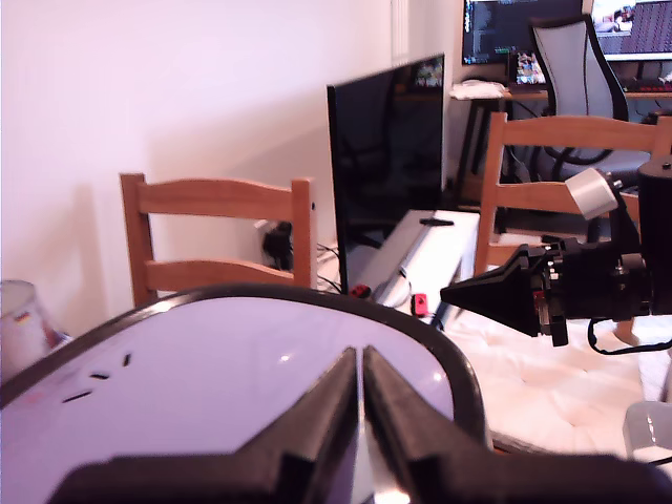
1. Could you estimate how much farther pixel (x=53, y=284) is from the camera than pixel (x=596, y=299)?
About 39.4 cm.
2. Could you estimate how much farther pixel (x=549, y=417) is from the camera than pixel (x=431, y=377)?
About 56.1 cm.
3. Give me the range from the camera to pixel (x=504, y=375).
About 87.9 cm.
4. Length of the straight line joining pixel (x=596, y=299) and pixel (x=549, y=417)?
About 49.4 cm.
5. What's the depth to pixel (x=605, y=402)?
About 79.5 cm.
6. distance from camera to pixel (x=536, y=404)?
About 80.2 cm.
